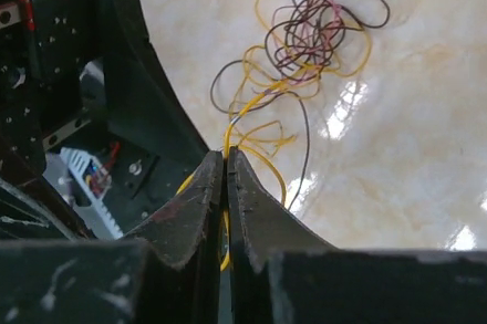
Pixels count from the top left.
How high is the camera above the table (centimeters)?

32.8 cm

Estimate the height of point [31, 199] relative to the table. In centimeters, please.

23.6 cm

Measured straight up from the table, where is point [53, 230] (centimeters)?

22.3 cm

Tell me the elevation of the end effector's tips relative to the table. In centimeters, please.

21.1 cm

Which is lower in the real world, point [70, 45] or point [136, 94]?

Point [136, 94]

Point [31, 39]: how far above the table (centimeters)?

23.4 cm

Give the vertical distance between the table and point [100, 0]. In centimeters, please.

20.6 cm

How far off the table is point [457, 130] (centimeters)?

0.0 cm

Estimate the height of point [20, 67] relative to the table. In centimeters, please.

23.2 cm

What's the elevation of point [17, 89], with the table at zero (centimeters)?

23.0 cm

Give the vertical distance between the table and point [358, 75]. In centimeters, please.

0.0 cm

